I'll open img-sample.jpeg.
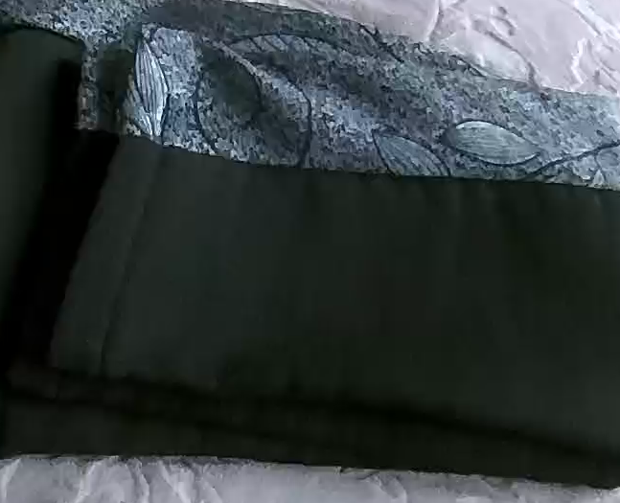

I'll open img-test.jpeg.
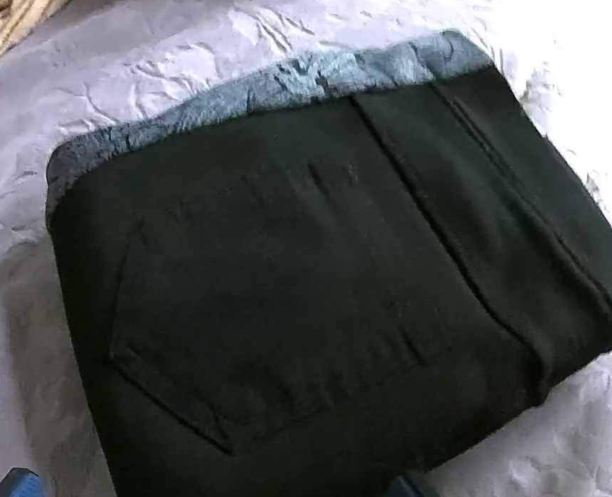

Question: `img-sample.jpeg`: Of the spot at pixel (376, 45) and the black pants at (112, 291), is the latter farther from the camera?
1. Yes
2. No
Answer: 2

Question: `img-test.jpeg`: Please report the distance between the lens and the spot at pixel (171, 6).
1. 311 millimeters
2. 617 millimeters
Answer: 1

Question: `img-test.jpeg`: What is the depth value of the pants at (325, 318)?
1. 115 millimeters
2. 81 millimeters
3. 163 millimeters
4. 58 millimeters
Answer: 3

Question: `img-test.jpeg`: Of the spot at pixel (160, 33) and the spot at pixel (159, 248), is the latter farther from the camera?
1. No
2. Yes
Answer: 1

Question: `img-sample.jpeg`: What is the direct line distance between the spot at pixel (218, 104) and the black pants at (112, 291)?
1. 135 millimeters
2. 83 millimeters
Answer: 2

